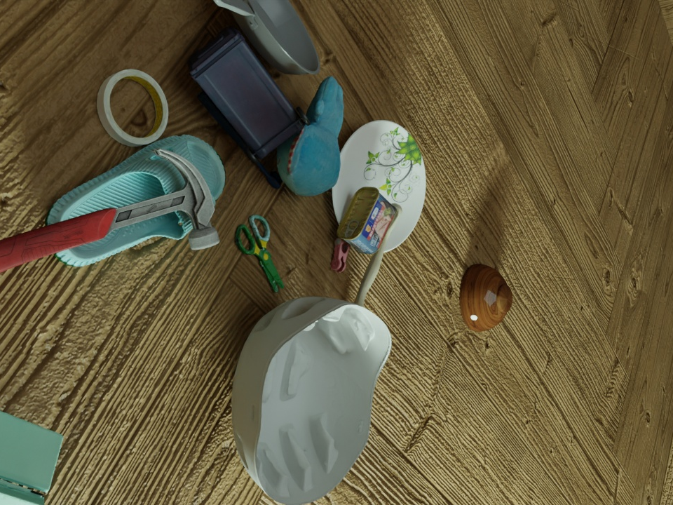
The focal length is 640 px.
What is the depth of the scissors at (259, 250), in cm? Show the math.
Opposite edges: (255, 214), (274, 292)
Actual size parallel to the image plane ≈ 12.1 cm
Size in pixels = √((274 − 255)² + (292 − 214)²) = 80 px
Distance = focal length × actual size ÷ size in pixels = 640 × 12.1 ÷ 80 = 96.8 cm
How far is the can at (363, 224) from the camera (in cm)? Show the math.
Opposite edges: (380, 193), (350, 246)
Actual size parallel to the image plane ≈ 10.0 cm
Size in pixels = √((380 − 350)² + (246 − 193)²) = 61 px
Distance = focal length × actual size ÷ size in pixels = 640 × 10.0 ÷ 61 = 104.9 cm
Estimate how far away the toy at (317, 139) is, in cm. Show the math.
Opposite edges: (325, 78), (317, 195)
Actual size parallel to the image plane ≈ 17.6 cm
Size in pixels = √((325 − 317)² + (195 − 78)²) = 117 px
Distance = focal length × actual size ÷ size in pixels = 640 × 17.6 ÷ 117 = 96.3 cm
